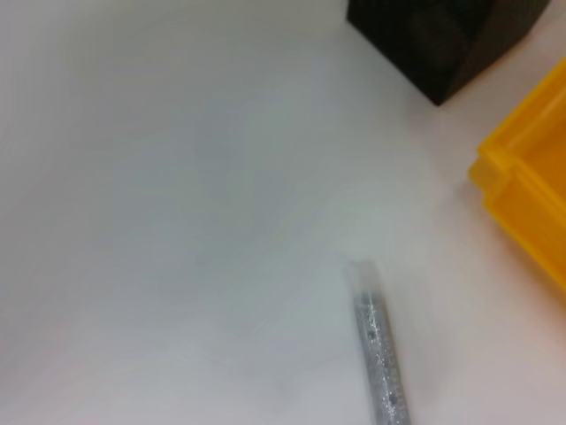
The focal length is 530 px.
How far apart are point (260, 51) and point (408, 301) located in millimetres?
151

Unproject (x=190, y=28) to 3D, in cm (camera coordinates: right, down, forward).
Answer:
(-5.4, -10.1, 29.3)

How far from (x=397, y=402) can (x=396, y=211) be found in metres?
0.088

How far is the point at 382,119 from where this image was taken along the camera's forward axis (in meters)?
0.277

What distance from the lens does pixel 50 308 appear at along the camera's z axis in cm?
24.8

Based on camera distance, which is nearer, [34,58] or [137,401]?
[137,401]

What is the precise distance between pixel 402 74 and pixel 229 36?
0.095m

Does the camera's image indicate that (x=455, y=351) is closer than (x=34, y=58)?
Yes

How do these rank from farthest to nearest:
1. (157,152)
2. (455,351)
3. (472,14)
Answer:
(157,152) → (455,351) → (472,14)

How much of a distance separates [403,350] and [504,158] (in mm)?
96

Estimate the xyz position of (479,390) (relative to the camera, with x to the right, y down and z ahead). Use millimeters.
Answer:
(84, 78, 240)

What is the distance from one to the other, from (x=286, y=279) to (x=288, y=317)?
0.018m

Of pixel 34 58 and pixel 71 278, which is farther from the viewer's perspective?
pixel 34 58

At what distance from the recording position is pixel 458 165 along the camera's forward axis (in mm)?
270

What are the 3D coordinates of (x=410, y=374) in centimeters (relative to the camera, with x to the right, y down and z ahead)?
(5.4, 7.2, 24.1)

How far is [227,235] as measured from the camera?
0.259m

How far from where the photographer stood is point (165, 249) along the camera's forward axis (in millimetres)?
257

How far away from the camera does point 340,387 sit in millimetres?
239

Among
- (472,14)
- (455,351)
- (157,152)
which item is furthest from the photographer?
(157,152)

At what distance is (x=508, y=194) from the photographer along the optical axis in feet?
0.710

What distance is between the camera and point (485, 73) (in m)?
0.285

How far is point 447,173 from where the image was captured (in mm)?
269
